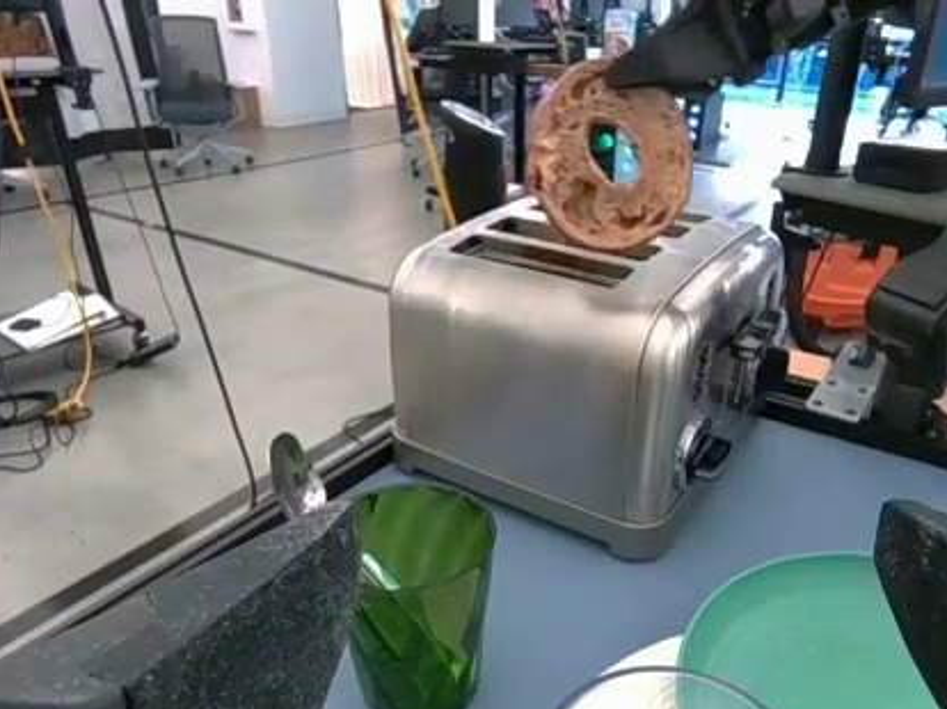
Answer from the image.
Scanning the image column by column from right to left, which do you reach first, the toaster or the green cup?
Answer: The toaster
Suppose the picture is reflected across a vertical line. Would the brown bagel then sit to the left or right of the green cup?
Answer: Left
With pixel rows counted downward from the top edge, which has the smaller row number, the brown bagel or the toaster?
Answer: The brown bagel
